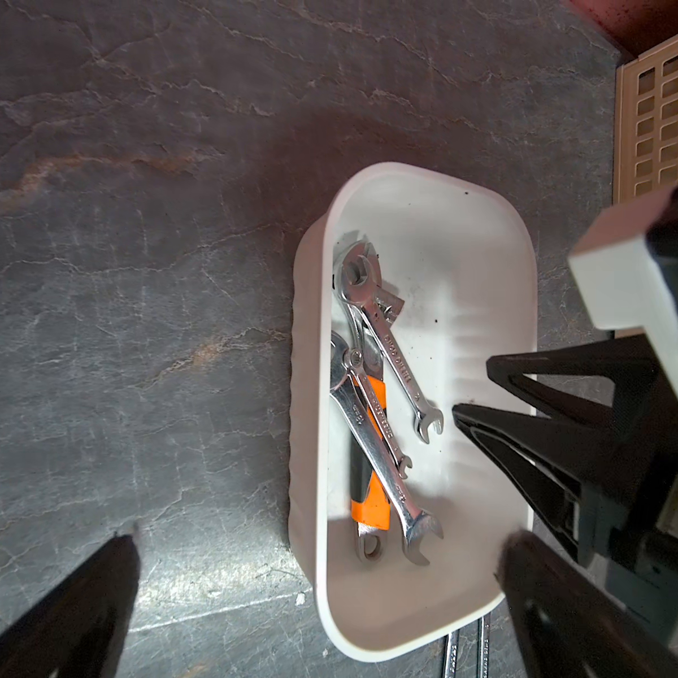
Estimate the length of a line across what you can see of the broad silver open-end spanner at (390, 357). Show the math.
Actual span ~ 14.7 cm
Endpoints: (347, 251), (426, 442)
Span in pixels = sqrt((426 - 347)**2 + (442 - 251)**2) = 207 px
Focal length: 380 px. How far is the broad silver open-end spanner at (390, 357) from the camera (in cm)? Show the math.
Distance from the camera = focal length * actual span / span in pixels = 380 * 14.7 / 207 = 27.0 cm
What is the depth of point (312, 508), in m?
0.19
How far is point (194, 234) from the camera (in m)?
0.22
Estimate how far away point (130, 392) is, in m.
0.20
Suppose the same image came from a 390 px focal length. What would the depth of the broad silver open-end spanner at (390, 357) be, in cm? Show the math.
Distance from the camera = focal length * actual span / span in pixels = 390 * 14.7 / 207 = 27.7 cm
